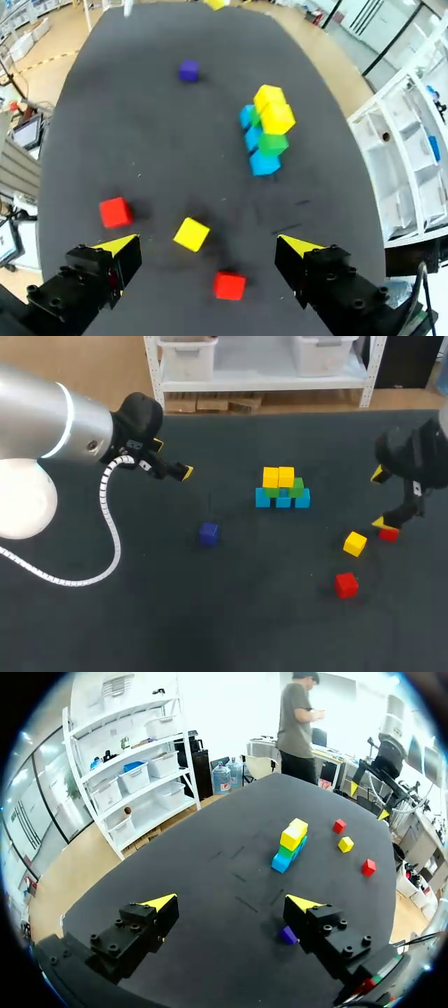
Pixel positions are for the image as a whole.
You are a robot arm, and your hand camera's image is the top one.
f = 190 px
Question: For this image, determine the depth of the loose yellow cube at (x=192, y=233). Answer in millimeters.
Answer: I'd estimate 207 millimeters.

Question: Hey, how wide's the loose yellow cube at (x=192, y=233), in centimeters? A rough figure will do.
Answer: Somewhere near 3 centimeters.

